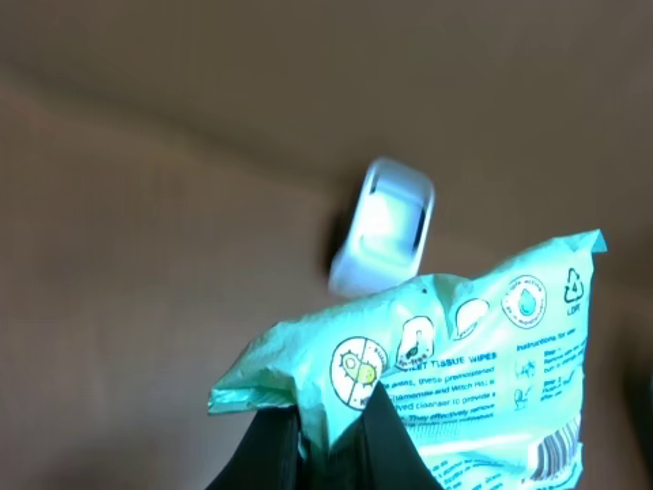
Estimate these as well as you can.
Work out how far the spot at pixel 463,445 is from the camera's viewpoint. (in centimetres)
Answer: I'd estimate 10.2 centimetres.
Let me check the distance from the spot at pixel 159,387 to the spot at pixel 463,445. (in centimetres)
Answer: approx 34.0 centimetres
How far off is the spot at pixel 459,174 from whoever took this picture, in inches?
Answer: Approximately 22.2 inches.
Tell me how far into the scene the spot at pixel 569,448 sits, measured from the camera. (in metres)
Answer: It's roughly 0.113 metres from the lens.
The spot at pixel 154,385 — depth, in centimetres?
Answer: Approximately 38.0 centimetres.
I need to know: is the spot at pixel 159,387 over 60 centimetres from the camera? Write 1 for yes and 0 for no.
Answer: 0
